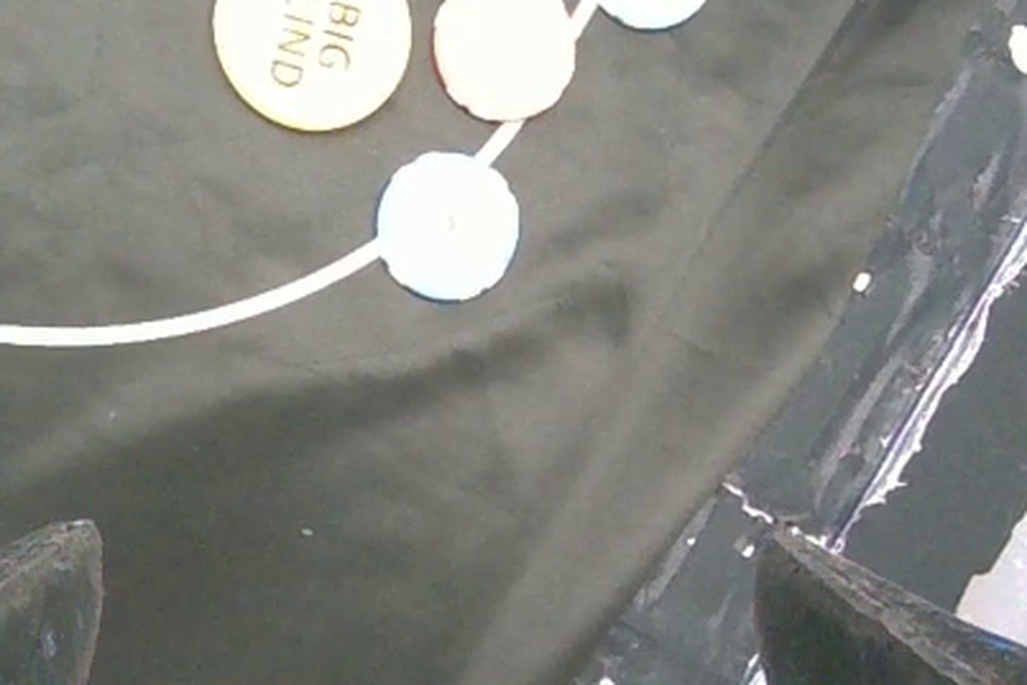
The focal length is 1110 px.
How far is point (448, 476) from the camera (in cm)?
31.2
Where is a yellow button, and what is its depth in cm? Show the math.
Pixel: (312, 26)
Opposite edges: (215, 29), (410, 29)
Apparent size = 410 - 215 = 195 px
Actual size ≈ 5.0 cm
Depth = focal length * actual size / apparent size = 1110 * 5.0 / 195 = 28.5 cm
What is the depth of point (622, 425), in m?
0.32
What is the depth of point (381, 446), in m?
0.31
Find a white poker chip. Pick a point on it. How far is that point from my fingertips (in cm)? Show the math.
Where the fingertips would meet: pixel (422, 551), depth ≈ 14.9 cm
White poker chip: pixel (448, 205), depth ≈ 30.1 cm
Forward = object depth - fingertip depth = 30.1 - 14.9 = 15.2 cm
Right of the fingertips ≈ 0.5 cm
Down from the fingertips ≈ -7.6 cm
Straight-line distance = sqrt(forward^2 + right^2 + down^2) = sqrt(15.2^2 + 0.5^2 + (-7.6)^2) = 17.0 cm
